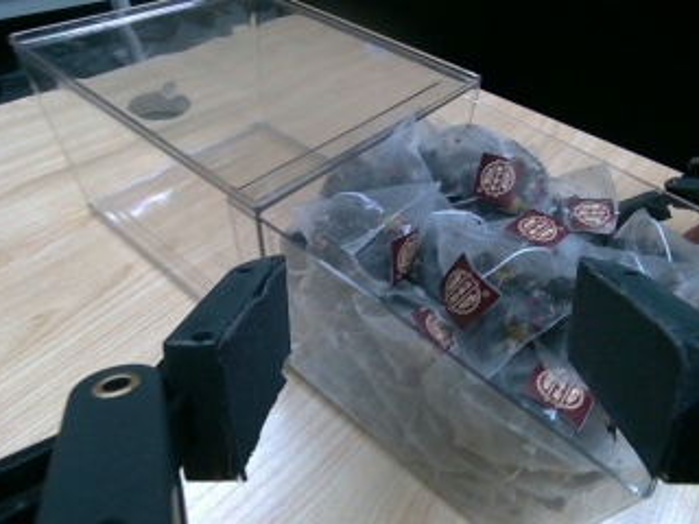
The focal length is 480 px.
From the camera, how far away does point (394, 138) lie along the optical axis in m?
0.21

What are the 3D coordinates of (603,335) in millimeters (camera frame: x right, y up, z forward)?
(48, -14, 86)

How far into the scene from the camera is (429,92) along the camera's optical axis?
0.24 meters

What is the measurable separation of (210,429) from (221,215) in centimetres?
12.9

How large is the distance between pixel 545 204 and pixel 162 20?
245mm

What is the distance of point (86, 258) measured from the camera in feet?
0.98

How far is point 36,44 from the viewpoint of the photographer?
24.5 cm

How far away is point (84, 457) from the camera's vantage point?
56 millimetres

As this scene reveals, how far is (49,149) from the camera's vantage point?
372 millimetres

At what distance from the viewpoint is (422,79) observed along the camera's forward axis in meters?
0.27

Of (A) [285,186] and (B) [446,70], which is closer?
(A) [285,186]

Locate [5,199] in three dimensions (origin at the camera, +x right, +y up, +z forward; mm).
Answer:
(-228, 42, 331)

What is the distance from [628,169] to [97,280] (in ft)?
1.36

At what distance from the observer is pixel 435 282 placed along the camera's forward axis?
18.0cm

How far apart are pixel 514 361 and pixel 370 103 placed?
0.677ft

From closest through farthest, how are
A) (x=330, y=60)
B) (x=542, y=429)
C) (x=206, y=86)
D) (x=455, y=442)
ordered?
(x=542, y=429), (x=455, y=442), (x=330, y=60), (x=206, y=86)

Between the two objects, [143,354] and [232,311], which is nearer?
[232,311]

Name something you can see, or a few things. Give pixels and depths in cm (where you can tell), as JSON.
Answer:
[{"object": "paper tags", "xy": [464, 291], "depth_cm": 15.8}, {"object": "clear box", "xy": [534, 435]}]
